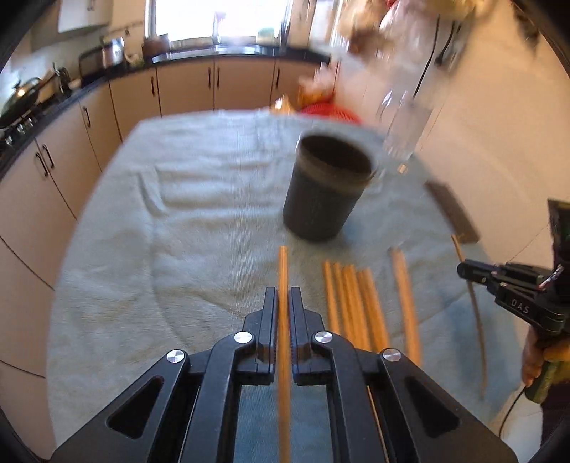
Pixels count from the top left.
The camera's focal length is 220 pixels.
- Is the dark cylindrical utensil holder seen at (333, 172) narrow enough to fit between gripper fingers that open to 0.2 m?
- yes
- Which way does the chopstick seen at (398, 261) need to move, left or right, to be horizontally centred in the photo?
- left
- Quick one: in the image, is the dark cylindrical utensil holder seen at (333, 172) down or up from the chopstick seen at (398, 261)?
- up
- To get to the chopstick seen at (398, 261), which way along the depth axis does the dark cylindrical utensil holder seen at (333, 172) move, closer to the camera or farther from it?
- farther
